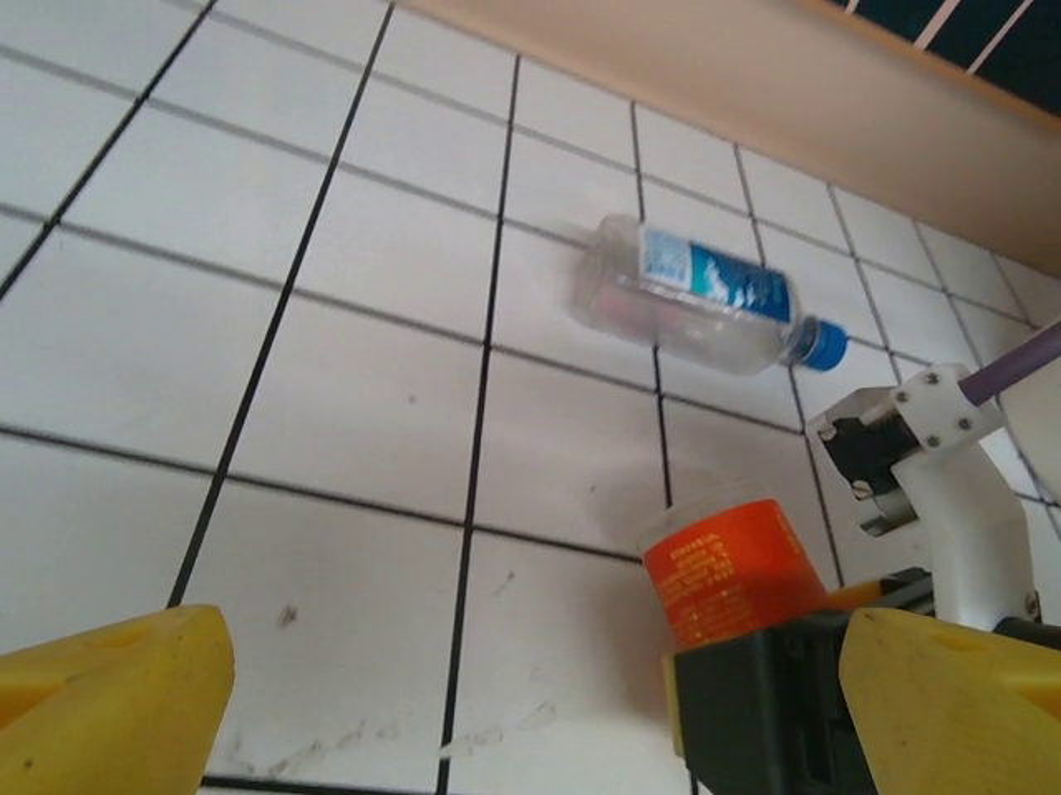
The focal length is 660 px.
Does a 0.12 m opening suffice to grasp the blue-capped bottle at pixel (660, 289) across its width? True or false? -> True
The orange label at pixel (731, 575) is how far from the camera, in m? Just the number. -> 0.240
Work out how far the blue-capped bottle at pixel (660, 289) is from the blue cap at pixel (831, 346). In m, please. Just the number. -> 0.119
How long is the blue-capped bottle at pixel (660, 289), in m? Just the number. -> 0.163
